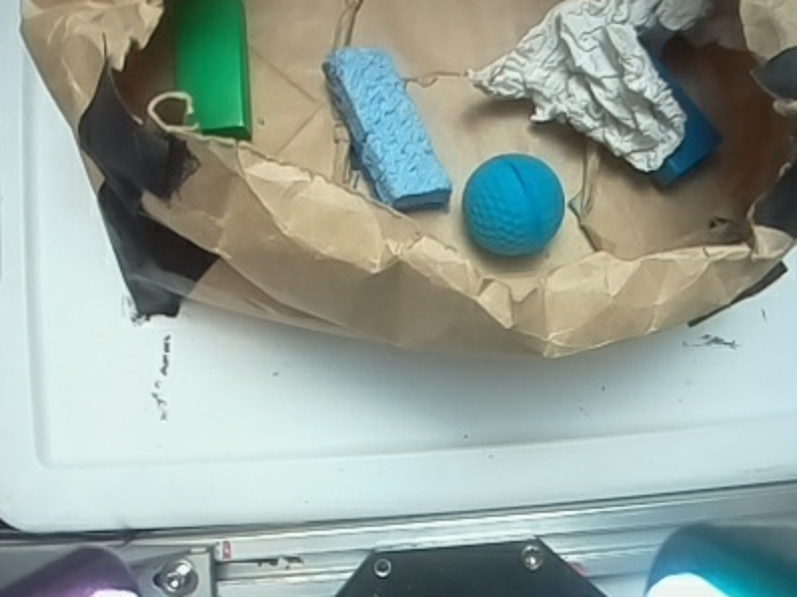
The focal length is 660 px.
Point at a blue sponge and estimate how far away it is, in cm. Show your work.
Pixel: (395, 155)
Opposite edges: (346, 49), (419, 207)
Apparent span = √((419 − 346)² + (207 − 49)²) = 174 px
True span ≈ 7.4 cm
Depth = focal length × true span / apparent span = 660 × 7.4 / 174 = 28.1 cm
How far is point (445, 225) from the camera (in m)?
0.280
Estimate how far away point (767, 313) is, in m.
0.291
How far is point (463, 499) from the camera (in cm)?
28.5
